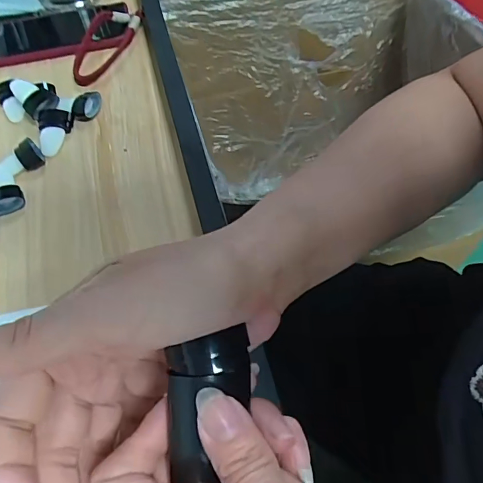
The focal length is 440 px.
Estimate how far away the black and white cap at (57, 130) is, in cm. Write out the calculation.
Opposite edges: (51, 109), (51, 157)
True size ≈ 4.9 cm
Size in the image = 157 − 109 = 48 px
Depth = focal length × true size / size in the image = 440 × 4.9 / 48 = 44.9 cm
